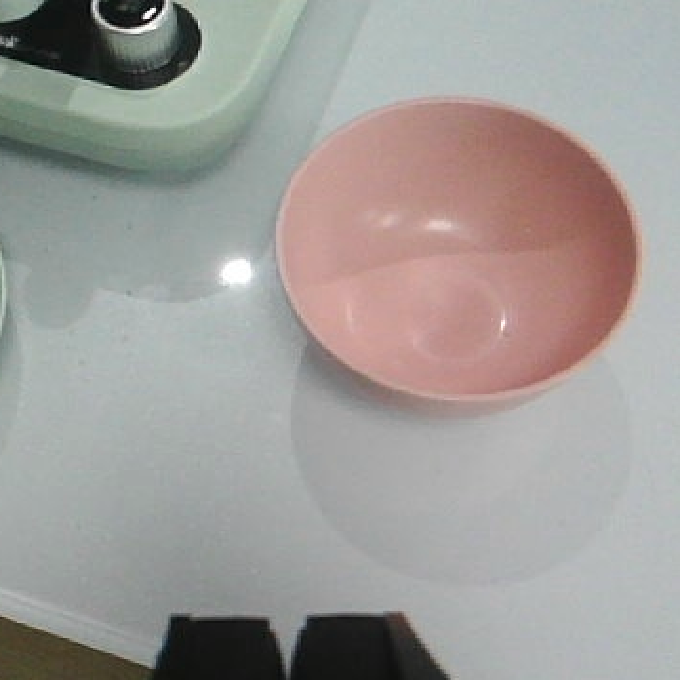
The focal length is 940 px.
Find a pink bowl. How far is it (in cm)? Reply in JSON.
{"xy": [460, 244], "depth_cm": 40.2}
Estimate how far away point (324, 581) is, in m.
0.361
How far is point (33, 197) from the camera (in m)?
0.432
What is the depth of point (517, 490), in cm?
37.3
